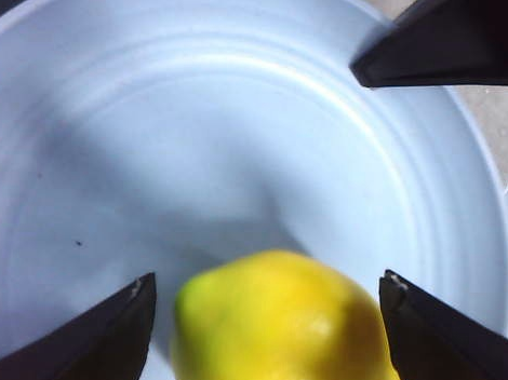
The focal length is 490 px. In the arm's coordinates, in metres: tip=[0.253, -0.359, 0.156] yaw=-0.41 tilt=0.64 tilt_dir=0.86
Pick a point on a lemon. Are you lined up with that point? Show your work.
Lemon: at (289, 356)
Spot straight below the gripper: (269, 288)
Offset right in the picture ≈ 0.003 m
Offset up in the picture ≈ -0.017 m
Picture right, in the arm's axes = (cos(yaw), sin(yaw)) = (cos(-0.41), sin(-0.41)) = (0.917, -0.399)
Picture up, in the arm's axes = (-sin(yaw), cos(yaw)) = (0.399, 0.917)
Move = offset right × picture right + offset up × picture up = 0.003 × (0.917, -0.399) + (-0.017) × (0.399, 0.917) = (-0.004, -0.017) m
Goal = tip + move = (0.253, -0.359) + (-0.004, -0.017) = (0.249, -0.376) m
Length of the move = √((-0.004)² + (-0.017)²) = 0.017 m
Lined up (within 0.02 m)? 0.017 < 0.02, so yes
